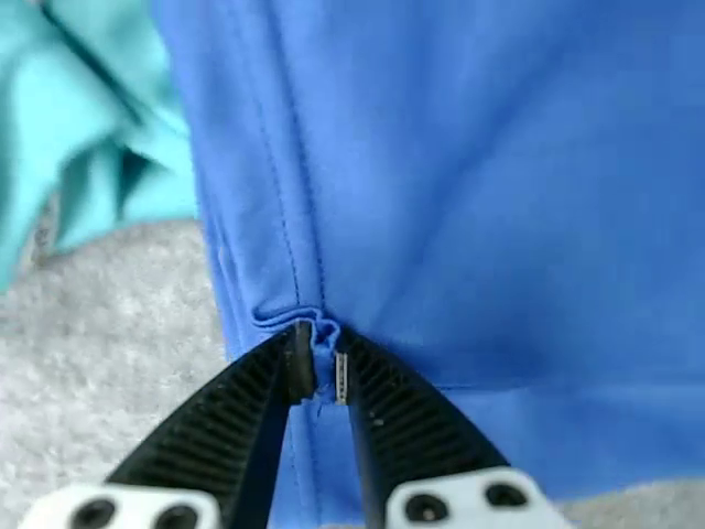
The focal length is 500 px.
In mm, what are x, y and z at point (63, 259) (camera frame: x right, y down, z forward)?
(-73, 0, 132)

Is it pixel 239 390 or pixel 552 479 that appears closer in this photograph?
pixel 239 390

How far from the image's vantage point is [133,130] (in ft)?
0.360

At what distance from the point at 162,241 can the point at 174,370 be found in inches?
1.53

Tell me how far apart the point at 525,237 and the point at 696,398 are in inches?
2.88

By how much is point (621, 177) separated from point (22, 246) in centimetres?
14.4

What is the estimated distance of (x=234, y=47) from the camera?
0.341 feet

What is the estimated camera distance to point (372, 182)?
4.62 inches

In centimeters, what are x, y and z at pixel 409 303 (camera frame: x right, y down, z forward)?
(1.8, 1.2, 13.2)

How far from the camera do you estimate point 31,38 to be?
0.101 m

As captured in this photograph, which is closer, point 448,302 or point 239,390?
point 239,390

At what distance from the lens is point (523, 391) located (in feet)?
0.468

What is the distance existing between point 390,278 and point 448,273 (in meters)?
0.015

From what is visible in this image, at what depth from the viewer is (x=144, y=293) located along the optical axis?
5.34 inches

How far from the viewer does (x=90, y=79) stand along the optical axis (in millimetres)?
103

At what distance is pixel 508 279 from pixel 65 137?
108mm

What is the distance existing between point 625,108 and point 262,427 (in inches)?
4.14

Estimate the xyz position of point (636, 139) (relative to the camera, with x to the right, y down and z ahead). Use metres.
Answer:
(0.069, -0.028, 0.117)

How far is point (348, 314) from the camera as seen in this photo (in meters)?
0.132

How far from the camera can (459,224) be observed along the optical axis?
124mm

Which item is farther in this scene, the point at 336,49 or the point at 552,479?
the point at 552,479
